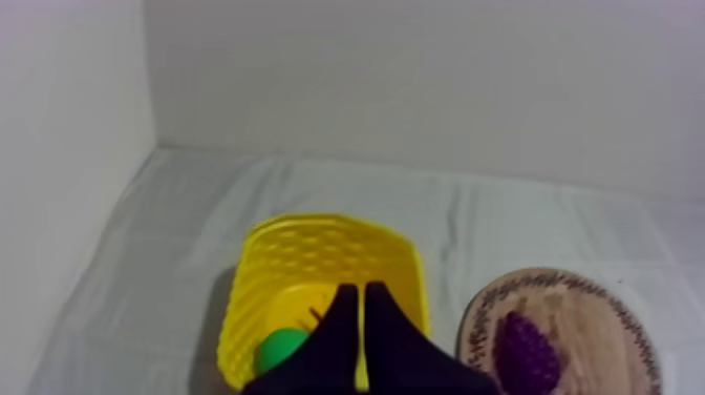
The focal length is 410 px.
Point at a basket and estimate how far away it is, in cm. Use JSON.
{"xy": [314, 257], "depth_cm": 50.6}
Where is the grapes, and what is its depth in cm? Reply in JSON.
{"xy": [528, 351], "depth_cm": 42.2}
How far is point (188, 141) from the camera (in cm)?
73.6
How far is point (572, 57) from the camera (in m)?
0.604
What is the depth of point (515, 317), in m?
0.471
